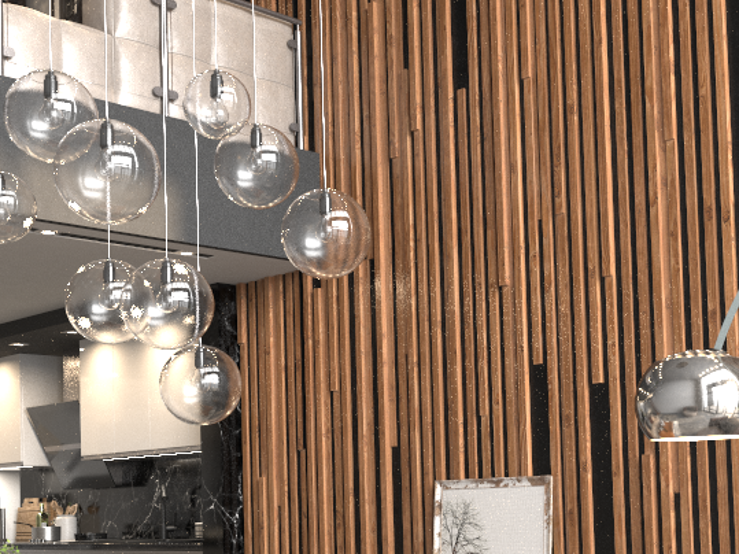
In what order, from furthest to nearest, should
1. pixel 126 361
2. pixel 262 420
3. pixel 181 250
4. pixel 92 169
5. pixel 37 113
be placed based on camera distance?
pixel 126 361
pixel 262 420
pixel 181 250
pixel 37 113
pixel 92 169

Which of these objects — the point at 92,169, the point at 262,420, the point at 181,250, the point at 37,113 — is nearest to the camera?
the point at 92,169

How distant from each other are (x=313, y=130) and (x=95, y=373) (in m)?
2.67

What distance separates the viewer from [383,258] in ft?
20.4

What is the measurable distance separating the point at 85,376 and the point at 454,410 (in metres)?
3.62

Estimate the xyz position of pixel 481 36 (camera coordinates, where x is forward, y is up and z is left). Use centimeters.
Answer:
(586, 113, -54)

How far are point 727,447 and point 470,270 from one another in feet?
5.39

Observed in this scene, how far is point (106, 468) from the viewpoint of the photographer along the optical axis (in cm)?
863

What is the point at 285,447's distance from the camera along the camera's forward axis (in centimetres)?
667

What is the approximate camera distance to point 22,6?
5.74 m

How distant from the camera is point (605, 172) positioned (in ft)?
17.0

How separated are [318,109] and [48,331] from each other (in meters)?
2.63

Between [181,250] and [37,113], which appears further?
[181,250]

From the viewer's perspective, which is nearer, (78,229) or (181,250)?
(78,229)

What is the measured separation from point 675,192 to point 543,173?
2.40ft

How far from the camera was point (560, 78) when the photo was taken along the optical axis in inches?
215

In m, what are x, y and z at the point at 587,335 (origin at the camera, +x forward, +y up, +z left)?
(5.20, -0.25, -0.95)

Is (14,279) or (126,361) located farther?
(126,361)

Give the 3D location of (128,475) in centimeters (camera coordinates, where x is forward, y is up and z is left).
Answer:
(876, -143, 173)

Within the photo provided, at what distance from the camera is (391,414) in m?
6.06

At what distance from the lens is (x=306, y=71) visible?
6869 millimetres

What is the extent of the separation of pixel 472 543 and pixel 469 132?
1.97 m

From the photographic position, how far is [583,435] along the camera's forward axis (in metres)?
5.12
